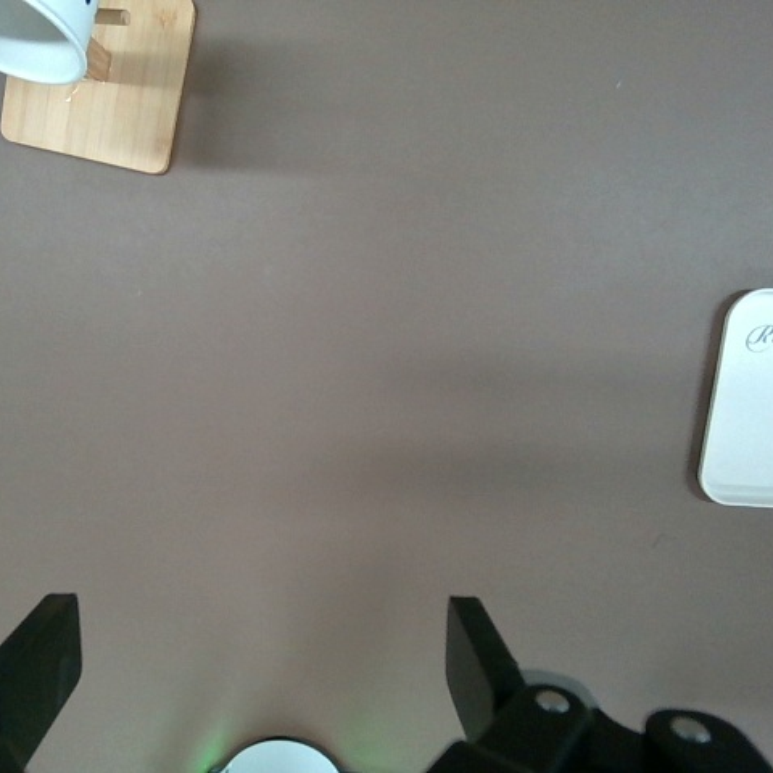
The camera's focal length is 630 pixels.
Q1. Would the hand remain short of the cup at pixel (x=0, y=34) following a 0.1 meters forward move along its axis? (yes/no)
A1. yes

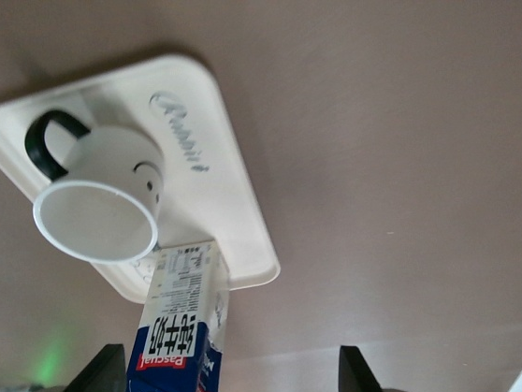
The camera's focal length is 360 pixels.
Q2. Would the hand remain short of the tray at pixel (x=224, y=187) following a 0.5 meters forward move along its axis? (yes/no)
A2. no

